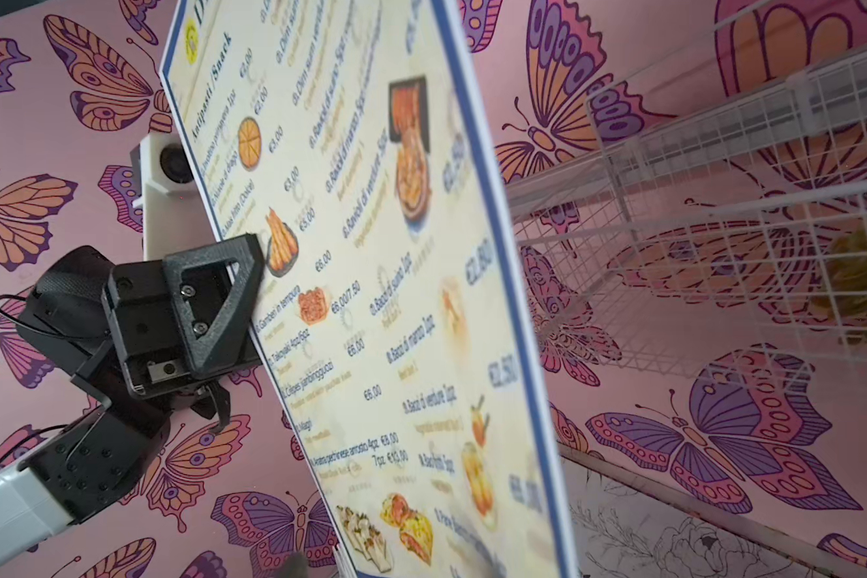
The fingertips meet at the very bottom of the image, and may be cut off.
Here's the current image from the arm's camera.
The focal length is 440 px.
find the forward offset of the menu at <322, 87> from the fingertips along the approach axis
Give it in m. 0.083m
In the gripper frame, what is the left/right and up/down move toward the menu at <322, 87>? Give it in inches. 1.1in to the left; 3.5in up
